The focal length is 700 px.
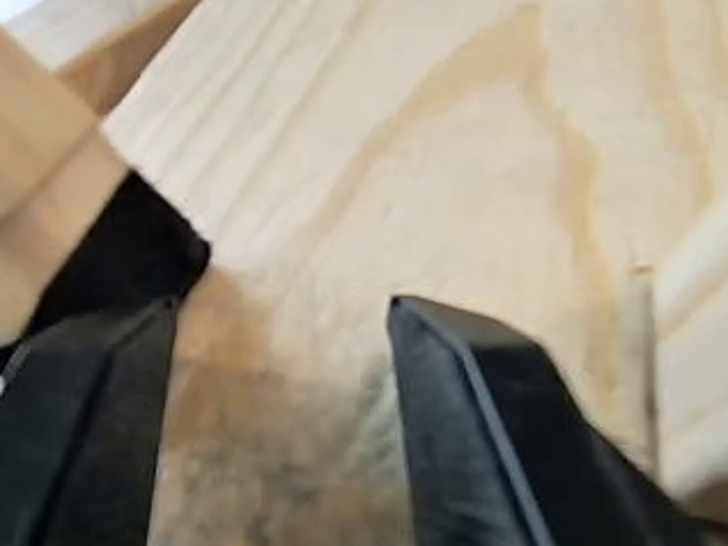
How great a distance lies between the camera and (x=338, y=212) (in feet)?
0.417

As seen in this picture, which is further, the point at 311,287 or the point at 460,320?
the point at 311,287

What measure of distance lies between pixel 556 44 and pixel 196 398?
108mm

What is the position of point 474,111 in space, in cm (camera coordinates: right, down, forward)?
(2.1, -3.2, 14.4)

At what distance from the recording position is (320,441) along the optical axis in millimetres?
96

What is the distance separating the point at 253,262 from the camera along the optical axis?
120 millimetres

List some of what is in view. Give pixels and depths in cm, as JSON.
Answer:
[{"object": "seat board", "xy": [524, 33], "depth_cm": 16.1}]

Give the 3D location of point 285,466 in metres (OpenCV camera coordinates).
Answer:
(-0.011, 0.027, 0.094)

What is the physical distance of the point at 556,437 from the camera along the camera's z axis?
6.6 centimetres

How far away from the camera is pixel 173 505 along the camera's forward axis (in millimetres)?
91

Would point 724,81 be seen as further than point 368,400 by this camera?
Yes

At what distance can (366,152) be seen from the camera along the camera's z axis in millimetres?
138

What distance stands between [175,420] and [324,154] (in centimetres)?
6.3

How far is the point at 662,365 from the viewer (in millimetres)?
98

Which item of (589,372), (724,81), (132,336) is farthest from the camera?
(724,81)

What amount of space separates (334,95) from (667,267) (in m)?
0.077

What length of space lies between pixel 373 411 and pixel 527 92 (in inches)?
3.07

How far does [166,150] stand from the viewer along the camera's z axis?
0.467 ft
